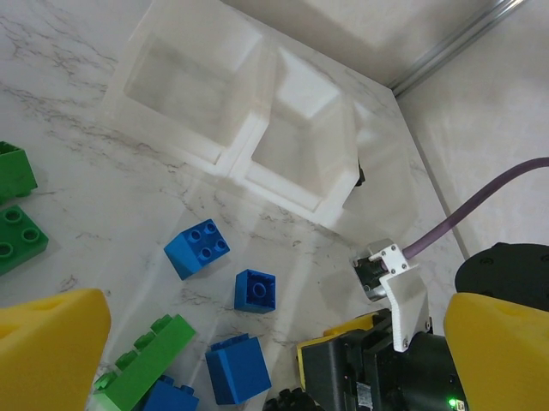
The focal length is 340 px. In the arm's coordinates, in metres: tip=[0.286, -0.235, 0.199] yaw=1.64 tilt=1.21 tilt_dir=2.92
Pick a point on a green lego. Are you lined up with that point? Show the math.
Green lego: pixel (121, 390)
Going straight down, the gripper lands at: (119, 367)
Gap right in the picture ≈ 0.003 m
Gap up in the picture ≈ -0.011 m
Picture right, in the arm's axes = (cos(yaw), sin(yaw)) = (cos(1.64), sin(1.64)) = (-0.069, 0.998)
Picture up, in the arm's axes = (-sin(yaw), cos(yaw)) = (-0.998, -0.069)
Move = gap right × picture right + gap up × picture up = 0.003 × (-0.069, 0.998) + (-0.011) × (-0.998, -0.069) = (0.011, 0.004) m
Goal = tip + move = (0.286, -0.235) + (0.011, 0.004) = (0.297, -0.231) m
Distance to move = √(0.011² + 0.004²) = 0.012 m
Lined up (within 0.02 m)? 0.012 < 0.02, so yes
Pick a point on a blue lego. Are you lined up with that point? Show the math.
Blue lego: pixel (238, 376)
Going straight down, the gripper lands at: (119, 367)
Gap right in the picture ≈ 0.082 m
Gap up in the picture ≈ 0.003 m
Picture right, in the arm's axes = (cos(yaw), sin(yaw)) = (cos(1.64), sin(1.64)) = (-0.069, 0.998)
Picture up, in the arm's axes = (-sin(yaw), cos(yaw)) = (-0.998, -0.069)
Move = gap right × picture right + gap up × picture up = 0.082 × (-0.069, 0.998) + 0.003 × (-0.998, -0.069) = (-0.009, 0.082) m
Goal = tip + move = (0.286, -0.235) + (-0.009, 0.082) = (0.277, -0.153) m
Distance to move = √((-0.009)² + 0.082²) = 0.082 m
Lined up (within 0.02 m)? 0.082 ≥ 0.02, so no
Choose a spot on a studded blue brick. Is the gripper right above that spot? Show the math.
Studded blue brick: pixel (256, 287)
Going straight down, the gripper lands at: (119, 367)
Gap right in the picture ≈ 0.103 m
Gap up in the picture ≈ 0.078 m
Picture right, in the arm's axes = (cos(yaw), sin(yaw)) = (cos(1.64), sin(1.64)) = (-0.069, 0.998)
Picture up, in the arm's axes = (-sin(yaw), cos(yaw)) = (-0.998, -0.069)
Move = gap right × picture right + gap up × picture up = 0.103 × (-0.069, 0.998) + 0.078 × (-0.998, -0.069) = (-0.085, 0.097) m
Goal = tip + move = (0.286, -0.235) + (-0.085, 0.097) = (0.201, -0.138) m
Distance to move = √((-0.085)² + 0.097²) = 0.129 m
Lined up (within 0.02 m)? 0.129 ≥ 0.02, so no
